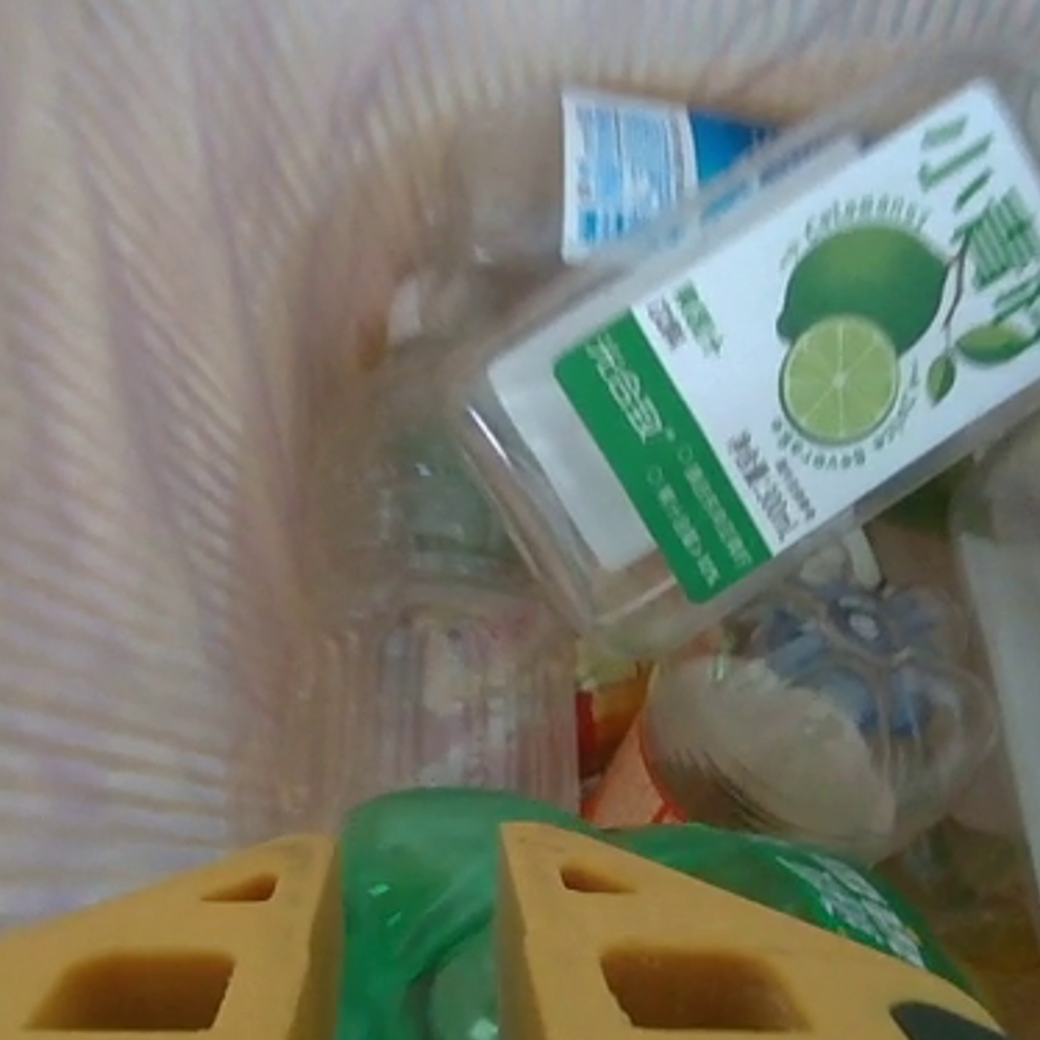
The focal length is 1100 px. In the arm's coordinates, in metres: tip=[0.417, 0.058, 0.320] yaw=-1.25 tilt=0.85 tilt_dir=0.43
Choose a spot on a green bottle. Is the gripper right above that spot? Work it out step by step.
Green bottle: pixel (432, 1005)
Where the gripper would land: (463, 888)
Gap right in the image: about -0.003 m
Gap up in the image: about -0.013 m
Image right, in the arm's axes = (cos(yaw), sin(yaw)) = (cos(-1.25), sin(-1.25)) = (0.315, -0.949)
Image up, in the arm's axes = (-sin(yaw), cos(yaw)) = (0.949, 0.315)
Move = gap right * image right + gap up * image up = -0.003 * (0.315, -0.949) + (-0.013) * (0.949, 0.315) = (-0.013, -0.001) m
New position = tip + move = (0.417, 0.058) + (-0.013, -0.001) = (0.404, 0.057) m
Length of the move = sqrt((-0.013)^2 + (-0.001)^2) = 0.013 m
Lined up (within 0.02 m)? 0.013 < 0.02, so yes
